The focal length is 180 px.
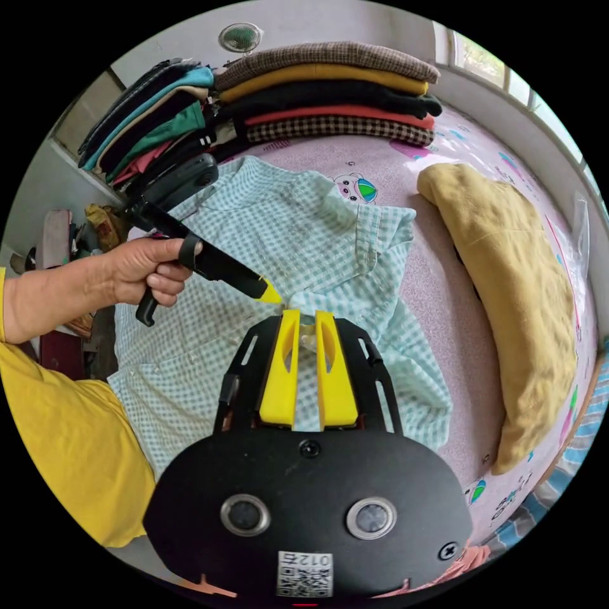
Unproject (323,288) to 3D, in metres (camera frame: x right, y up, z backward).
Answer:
(0.031, 0.039, -0.295)

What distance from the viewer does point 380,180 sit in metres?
0.354

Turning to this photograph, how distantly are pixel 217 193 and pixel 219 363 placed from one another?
394 mm

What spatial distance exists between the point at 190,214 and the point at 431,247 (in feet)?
1.961

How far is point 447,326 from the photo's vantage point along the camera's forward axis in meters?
0.260

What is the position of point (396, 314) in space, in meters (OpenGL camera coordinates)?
(0.147, -0.005, -0.261)

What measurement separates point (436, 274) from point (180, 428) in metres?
0.616

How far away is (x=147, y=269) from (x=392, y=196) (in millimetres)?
481

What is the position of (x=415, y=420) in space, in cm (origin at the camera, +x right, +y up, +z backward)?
(17.9, -17.7, -22.1)

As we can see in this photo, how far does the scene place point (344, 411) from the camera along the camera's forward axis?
2.38 inches

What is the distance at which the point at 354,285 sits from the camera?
0.288 m

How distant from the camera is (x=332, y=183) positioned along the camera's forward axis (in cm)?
32.1

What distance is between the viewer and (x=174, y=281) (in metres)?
0.159

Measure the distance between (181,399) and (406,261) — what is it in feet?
1.746

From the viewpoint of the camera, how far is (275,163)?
41.4 centimetres

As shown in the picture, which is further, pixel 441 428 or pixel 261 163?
pixel 261 163

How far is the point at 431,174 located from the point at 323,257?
32.5cm

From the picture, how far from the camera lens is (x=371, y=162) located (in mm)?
373

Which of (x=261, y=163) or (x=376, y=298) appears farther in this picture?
(x=261, y=163)

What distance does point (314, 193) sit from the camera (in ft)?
1.124
